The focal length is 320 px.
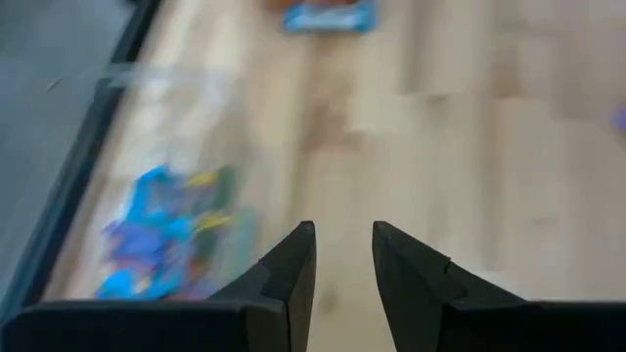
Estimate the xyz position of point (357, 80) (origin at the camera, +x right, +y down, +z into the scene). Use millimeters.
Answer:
(42, -98, 317)

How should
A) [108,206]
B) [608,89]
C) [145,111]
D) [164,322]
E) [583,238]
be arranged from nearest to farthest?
[164,322]
[583,238]
[608,89]
[108,206]
[145,111]

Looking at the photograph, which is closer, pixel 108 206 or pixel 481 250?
pixel 481 250

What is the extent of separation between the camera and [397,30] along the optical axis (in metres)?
0.328

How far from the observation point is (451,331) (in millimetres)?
56

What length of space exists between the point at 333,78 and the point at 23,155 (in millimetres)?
386

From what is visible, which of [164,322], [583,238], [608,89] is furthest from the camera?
[608,89]

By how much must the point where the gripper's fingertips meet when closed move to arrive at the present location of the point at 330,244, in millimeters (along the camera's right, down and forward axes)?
(2, 37, 160)

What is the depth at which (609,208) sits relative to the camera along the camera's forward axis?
238mm

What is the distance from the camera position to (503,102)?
0.282 metres

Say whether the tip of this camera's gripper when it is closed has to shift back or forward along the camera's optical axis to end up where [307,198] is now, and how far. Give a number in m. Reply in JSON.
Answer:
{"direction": "forward", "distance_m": 0.178}

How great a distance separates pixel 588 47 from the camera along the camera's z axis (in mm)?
283

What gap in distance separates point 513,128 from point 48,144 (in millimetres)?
490

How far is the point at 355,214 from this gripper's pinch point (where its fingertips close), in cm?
16.7

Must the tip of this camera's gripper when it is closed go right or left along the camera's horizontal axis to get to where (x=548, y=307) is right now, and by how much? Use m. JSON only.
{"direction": "right", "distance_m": 0.016}

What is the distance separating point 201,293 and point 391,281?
218 mm

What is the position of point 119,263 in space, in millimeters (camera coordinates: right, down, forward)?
(-173, 75, 278)

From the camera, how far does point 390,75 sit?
12.27 inches

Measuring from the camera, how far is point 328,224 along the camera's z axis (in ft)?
0.906

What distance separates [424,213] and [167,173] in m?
0.232

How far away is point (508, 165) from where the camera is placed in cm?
26.3

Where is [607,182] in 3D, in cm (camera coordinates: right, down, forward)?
(22.8, 0.3, 24.4)

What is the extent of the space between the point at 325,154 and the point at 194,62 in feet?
0.656

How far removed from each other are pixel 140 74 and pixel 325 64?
0.734 feet

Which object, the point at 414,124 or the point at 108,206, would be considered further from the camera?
the point at 108,206

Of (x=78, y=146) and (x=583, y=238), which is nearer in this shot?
(x=583, y=238)

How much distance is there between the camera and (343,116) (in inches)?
12.08
